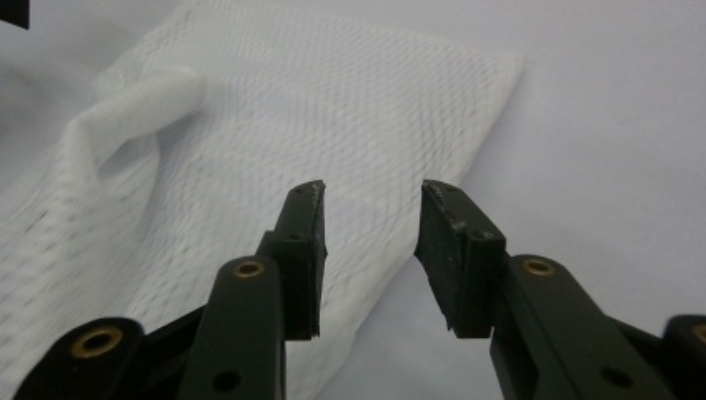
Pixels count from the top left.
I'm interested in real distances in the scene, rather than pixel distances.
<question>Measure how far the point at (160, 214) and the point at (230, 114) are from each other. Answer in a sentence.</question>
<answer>I'd say 7.9 cm.</answer>
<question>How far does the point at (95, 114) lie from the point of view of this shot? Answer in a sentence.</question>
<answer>The camera is 20.0 cm from the point at (95, 114).</answer>
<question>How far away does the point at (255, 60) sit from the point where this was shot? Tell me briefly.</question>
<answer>Looks like 26.8 cm.</answer>
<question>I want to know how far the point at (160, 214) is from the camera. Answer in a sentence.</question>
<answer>That's 20.2 cm.</answer>
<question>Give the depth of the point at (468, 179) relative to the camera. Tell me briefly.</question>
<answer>Close to 18.7 cm.</answer>
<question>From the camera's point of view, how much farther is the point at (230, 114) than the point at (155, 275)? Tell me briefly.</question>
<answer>5.5 cm behind.</answer>
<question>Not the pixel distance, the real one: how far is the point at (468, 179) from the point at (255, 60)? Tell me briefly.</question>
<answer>Just about 18.1 cm.</answer>
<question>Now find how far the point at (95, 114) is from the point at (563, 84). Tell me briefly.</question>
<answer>Roughly 26.6 cm in a straight line.</answer>
